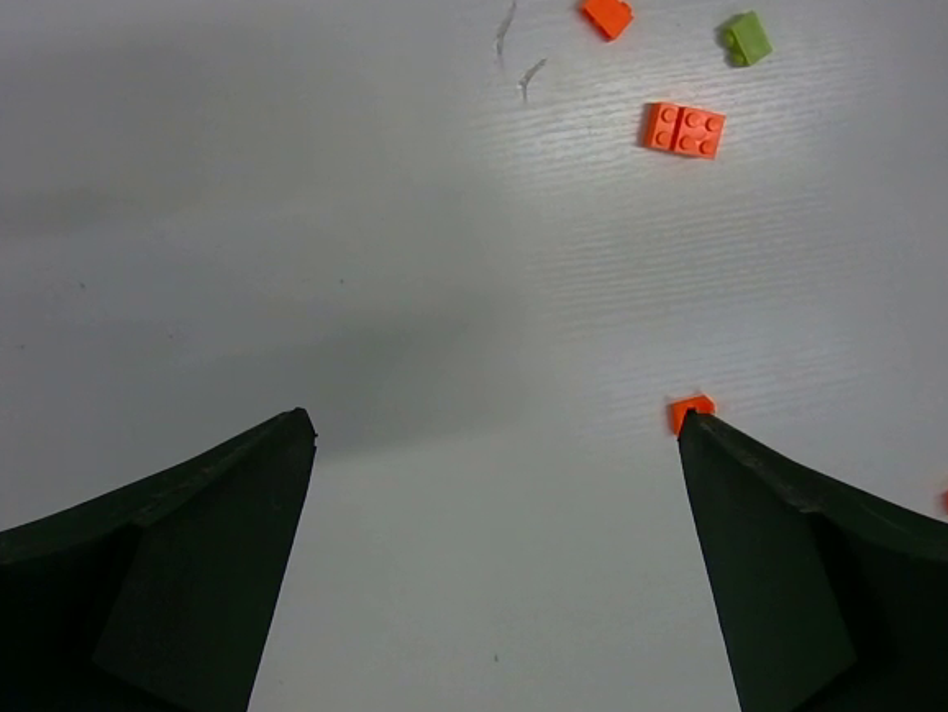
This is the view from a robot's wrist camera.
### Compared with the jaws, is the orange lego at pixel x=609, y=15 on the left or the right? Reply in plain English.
To grasp the orange lego at pixel x=609, y=15, the jaws have to slide right.

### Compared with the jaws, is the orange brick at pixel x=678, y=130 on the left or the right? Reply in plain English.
To grasp the orange brick at pixel x=678, y=130, the jaws have to slide right.

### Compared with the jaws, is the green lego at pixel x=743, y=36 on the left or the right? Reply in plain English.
To grasp the green lego at pixel x=743, y=36, the jaws have to slide right.

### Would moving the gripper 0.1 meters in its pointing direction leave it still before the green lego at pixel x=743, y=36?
yes

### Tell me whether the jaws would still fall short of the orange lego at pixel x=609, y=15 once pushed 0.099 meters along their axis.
yes

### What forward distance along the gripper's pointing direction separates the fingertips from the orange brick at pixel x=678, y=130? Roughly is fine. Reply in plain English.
The along-axis distance from the fingertips to the orange brick at pixel x=678, y=130 works out to 0.13 meters.

